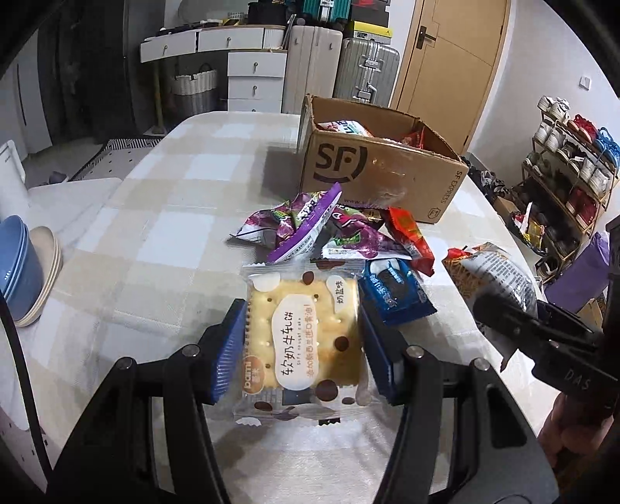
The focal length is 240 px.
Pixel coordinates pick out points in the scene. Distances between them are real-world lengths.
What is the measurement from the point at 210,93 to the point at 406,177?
1.774m

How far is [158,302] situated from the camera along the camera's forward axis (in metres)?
0.196

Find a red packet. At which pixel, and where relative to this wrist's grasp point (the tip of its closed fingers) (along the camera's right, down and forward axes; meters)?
(411, 237), offset (0.110, -0.041, 0.098)

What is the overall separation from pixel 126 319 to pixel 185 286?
74mm

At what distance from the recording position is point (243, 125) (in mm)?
514

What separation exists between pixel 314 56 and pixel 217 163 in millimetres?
1243

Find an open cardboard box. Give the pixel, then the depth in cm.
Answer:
(372, 171), 27.0 cm

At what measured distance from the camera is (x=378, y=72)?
1151mm

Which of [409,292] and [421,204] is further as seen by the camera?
[421,204]

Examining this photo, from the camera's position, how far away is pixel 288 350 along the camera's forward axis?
3.88 inches

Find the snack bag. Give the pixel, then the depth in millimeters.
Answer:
(492, 275), 123 millimeters

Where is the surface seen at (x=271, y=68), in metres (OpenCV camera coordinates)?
(-0.218, -1.118, 1.207)

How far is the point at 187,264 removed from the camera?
0.232 meters

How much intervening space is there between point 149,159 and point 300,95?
1264 millimetres

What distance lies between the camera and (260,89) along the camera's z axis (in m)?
1.334

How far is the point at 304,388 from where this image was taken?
9.0 centimetres

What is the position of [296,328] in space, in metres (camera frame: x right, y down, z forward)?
(-0.004, 0.039, 0.105)

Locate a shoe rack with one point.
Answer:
(567, 170)

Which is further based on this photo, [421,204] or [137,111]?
[137,111]

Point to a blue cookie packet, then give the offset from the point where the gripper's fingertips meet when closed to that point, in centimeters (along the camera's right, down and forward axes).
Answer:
(395, 291), offset (8.8, 1.2, 8.4)

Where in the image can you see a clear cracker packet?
(302, 337)

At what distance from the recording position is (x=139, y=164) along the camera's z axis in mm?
357

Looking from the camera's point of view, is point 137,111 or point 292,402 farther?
point 137,111
